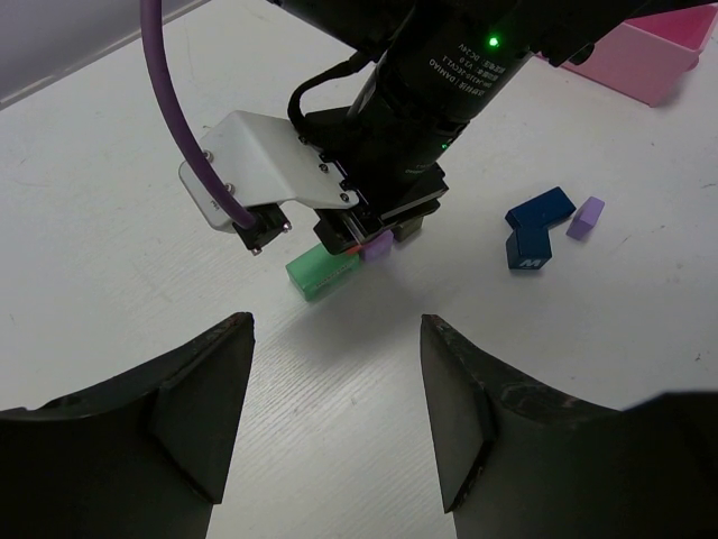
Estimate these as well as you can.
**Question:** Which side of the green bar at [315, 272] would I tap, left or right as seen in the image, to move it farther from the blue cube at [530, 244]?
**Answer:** Right

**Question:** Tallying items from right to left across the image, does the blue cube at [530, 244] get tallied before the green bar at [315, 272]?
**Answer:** Yes

